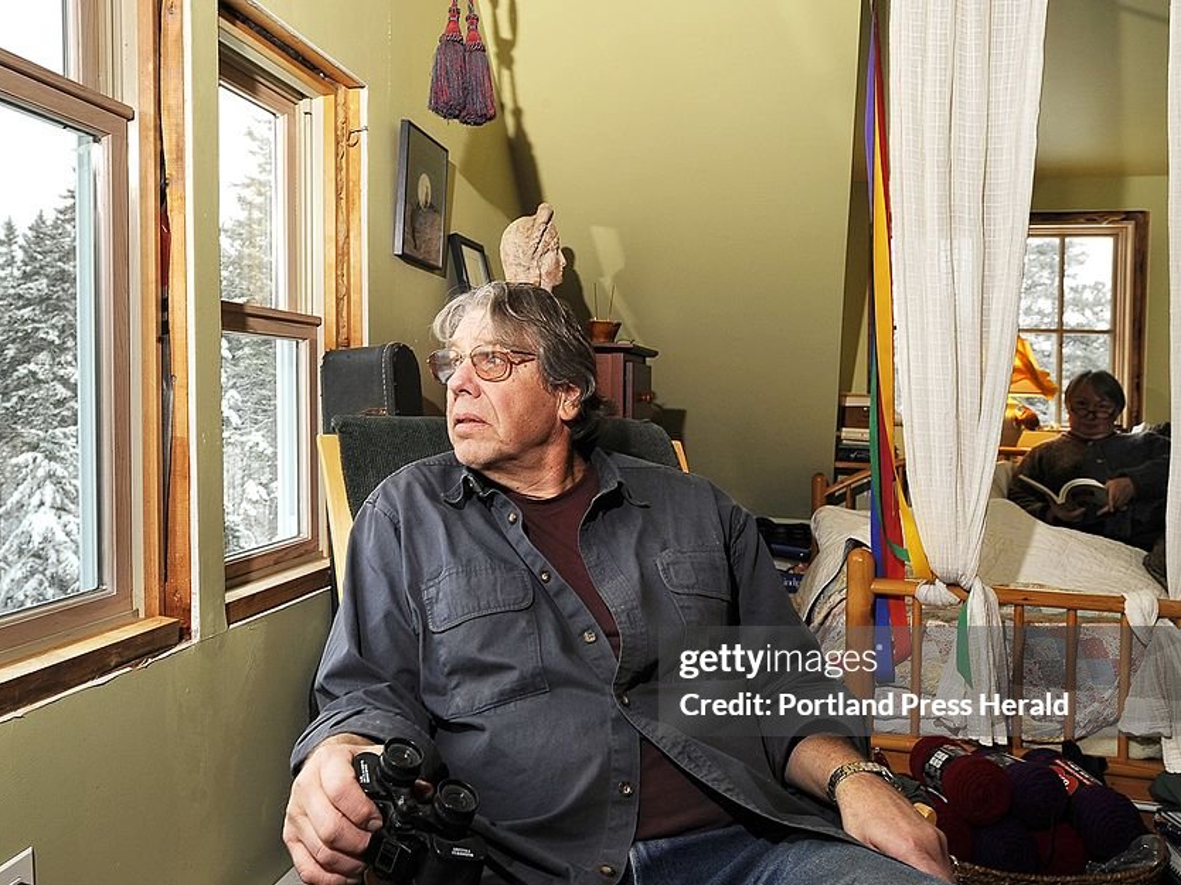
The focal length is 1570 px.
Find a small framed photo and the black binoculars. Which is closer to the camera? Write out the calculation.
Small framed photo: at (421, 198), depth ≈ 293.1 cm
Black binoculars: at (422, 841), depth ≈ 166.3 cm
Comparison: 166.3 < 293.1
Answer: black binoculars
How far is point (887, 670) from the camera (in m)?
2.739
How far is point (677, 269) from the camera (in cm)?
375.8
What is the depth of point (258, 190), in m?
2.603
